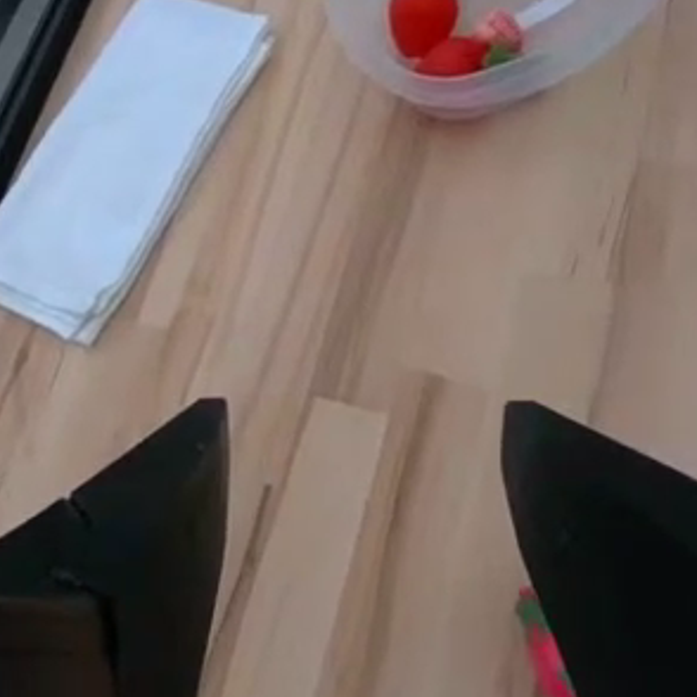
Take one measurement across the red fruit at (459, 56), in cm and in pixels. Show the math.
Real size ≈ 3.2 cm
Edge pixels: (425, 56), (484, 56)
Size in the image = 484 − 425 = 59 px
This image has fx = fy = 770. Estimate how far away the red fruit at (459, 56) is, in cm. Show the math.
Distance = focal length × real size / size in the image = 770 × 3.2 / 59 = 41.8 cm
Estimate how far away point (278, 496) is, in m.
0.389
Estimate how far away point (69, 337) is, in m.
0.445
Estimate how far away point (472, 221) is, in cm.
41.5
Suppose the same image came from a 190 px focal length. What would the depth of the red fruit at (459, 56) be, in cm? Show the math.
Distance = focal length × real size / size in the image = 190 × 3.2 / 59 = 10.3 cm
